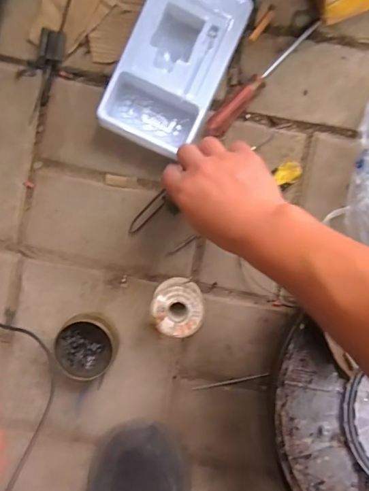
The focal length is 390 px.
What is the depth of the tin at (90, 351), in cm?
43.0
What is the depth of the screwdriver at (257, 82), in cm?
42.2
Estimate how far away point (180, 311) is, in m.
0.39
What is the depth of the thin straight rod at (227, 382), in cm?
45.4
